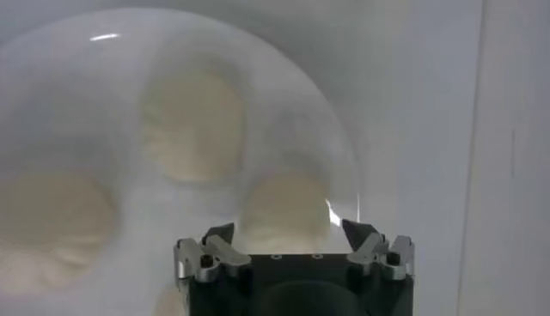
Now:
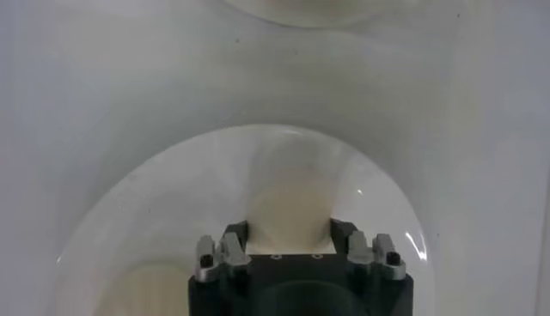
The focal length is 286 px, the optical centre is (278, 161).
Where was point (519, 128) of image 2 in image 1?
[447, 43]
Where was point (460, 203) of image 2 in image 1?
[390, 118]
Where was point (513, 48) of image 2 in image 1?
out of view
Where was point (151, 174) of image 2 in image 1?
[26, 64]
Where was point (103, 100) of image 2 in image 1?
out of view
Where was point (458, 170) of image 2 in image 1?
[387, 84]
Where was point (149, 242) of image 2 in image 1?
[38, 147]
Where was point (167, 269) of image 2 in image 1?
[63, 177]
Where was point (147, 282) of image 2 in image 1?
[39, 191]
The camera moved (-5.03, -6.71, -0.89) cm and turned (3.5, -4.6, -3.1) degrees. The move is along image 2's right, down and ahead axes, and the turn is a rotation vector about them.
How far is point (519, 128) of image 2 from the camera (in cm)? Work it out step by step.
Match in image 1: (447, 43)
Lens distortion: small
Corrected for the turn = (447, 43) rotated by (-3.5, 4.6, 3.1) degrees = (481, 67)
Parallax in y = 67 − 128 = -61 px
Pixels from centre = 67 − 161 = -94 px
Depth = (focal length × move down − pixels from centre × move ahead) ÷ parallax = (286 × (-6.71) − (-94) × (-0.89)) ÷ (-61) = (-1919.06 − 83.66) ÷ (-61) = -2002.72 ÷ (-61) = 32.8 cm
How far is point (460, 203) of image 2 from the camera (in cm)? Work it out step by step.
Match in image 1: (390, 118)
Lens distortion: small
Corrected for the turn = (390, 118) rotated by (-3.5, 4.6, 3.1) degrees = (418, 141)
Parallax in y = 141 − 203 = -62 px
Pixels from centre = 141 − 161 = -20 px
Depth = (focal length × move down − pixels from centre × move ahead) ÷ parallax = (286 × (-6.71) − (-20) × (-0.89)) ÷ (-62) = (-1919.06 − 17.8) ÷ (-62) = -1936.86 ÷ (-62) = 31.2 cm
